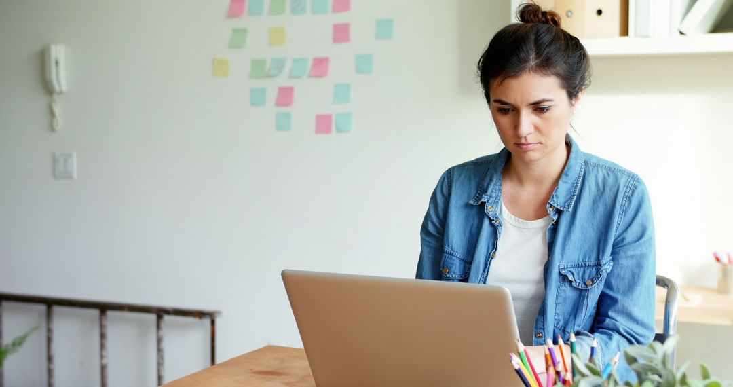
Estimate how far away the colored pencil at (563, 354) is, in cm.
65.2
